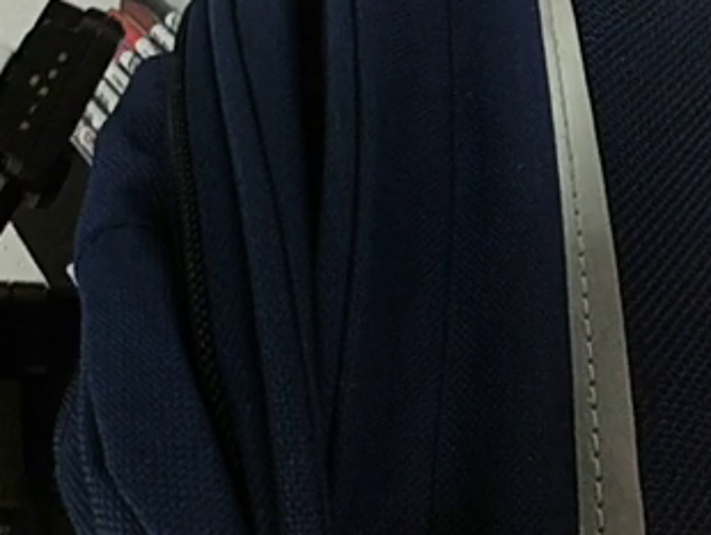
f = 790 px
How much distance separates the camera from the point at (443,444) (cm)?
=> The point at (443,444) sits about 12.4 cm away.
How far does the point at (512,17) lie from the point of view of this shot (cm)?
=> Approximately 15.2 cm.
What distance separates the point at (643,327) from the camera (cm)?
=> 15.6 cm or so.
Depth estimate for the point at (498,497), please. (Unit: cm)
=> Roughly 12.5 cm.
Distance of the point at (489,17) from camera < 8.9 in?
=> Yes.
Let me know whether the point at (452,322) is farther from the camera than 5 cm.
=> Yes.
